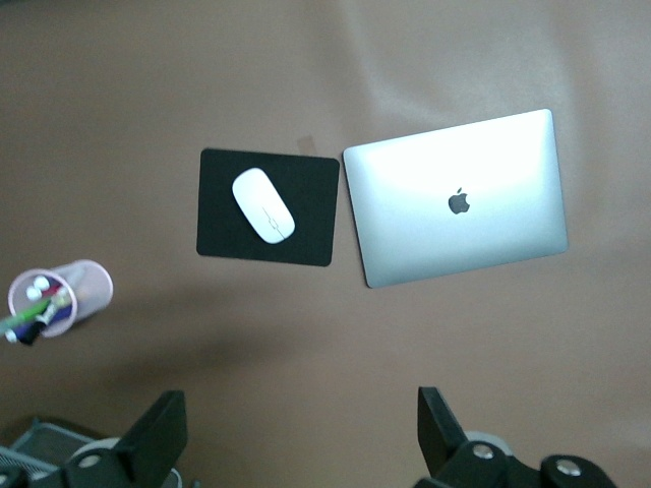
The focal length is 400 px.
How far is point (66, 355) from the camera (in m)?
0.629
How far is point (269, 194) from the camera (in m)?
0.569
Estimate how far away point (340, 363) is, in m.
0.619
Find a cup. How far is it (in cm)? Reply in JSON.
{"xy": [84, 279], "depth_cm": 57.1}
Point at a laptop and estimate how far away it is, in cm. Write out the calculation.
Position in the image: (460, 198)
Edge pixels: (355, 219), (560, 179)
Size in the image = √((560 - 355)² + (219 - 179)²) = 209 px
True size ≈ 30.2 cm
Distance = focal length · true size / size in the image = 400 · 30.2 / 209 = 57.8 cm
